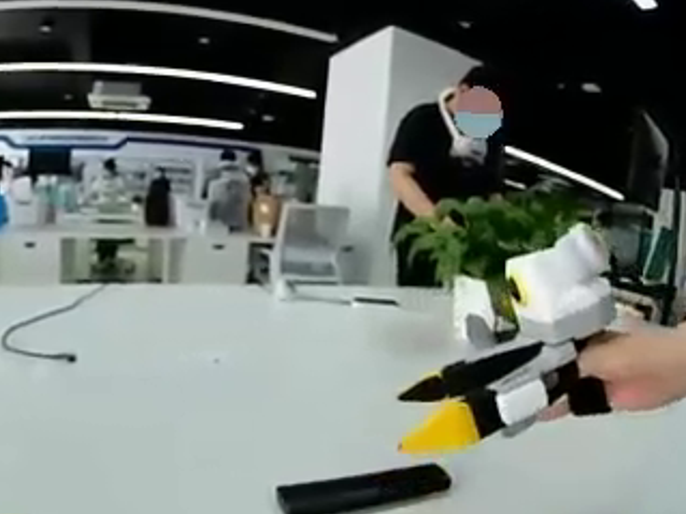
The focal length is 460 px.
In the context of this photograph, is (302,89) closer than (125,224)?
No

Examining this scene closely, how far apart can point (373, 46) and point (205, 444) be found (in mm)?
3514

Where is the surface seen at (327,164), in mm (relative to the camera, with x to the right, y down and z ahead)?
(-118, -794, 3865)

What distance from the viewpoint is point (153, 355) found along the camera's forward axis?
592 millimetres

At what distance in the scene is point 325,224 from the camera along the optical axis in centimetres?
295.1

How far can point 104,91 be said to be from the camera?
174.06 inches

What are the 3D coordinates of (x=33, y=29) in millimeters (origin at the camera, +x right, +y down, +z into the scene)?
(-2678, -2185, 3038)

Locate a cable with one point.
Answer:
(9, 347)

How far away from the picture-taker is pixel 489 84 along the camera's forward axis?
1622mm

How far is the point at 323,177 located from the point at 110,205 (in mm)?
1901

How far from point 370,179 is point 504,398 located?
122.13 inches

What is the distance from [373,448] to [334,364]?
241 mm

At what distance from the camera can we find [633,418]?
1.755 ft

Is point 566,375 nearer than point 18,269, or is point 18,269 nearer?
point 566,375

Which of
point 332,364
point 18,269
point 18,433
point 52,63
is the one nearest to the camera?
point 18,433

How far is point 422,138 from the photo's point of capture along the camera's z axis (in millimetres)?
1678

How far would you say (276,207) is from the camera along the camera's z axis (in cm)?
313.3

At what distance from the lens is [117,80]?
175.41 inches
